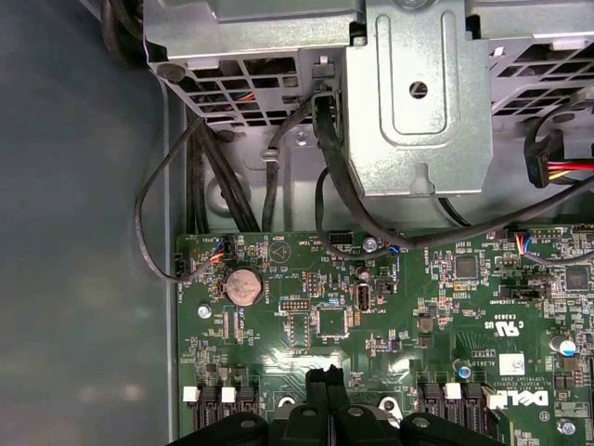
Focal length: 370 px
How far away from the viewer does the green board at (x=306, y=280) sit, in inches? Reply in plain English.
Measured from the camera, the green board at (x=306, y=280) is 8.1 in away.
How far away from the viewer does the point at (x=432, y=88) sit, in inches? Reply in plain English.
Measured from the camera, the point at (x=432, y=88) is 4.9 in away.
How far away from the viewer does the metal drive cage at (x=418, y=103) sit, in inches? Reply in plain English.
Measured from the camera, the metal drive cage at (x=418, y=103) is 4.9 in away.
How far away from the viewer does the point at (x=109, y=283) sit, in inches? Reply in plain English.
Measured from the camera, the point at (x=109, y=283) is 6.0 in away.
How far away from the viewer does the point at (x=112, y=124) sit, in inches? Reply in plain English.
Measured from the camera, the point at (x=112, y=124) is 6.2 in away.
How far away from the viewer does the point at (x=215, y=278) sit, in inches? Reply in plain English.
Measured from the camera, the point at (x=215, y=278) is 8.3 in away.
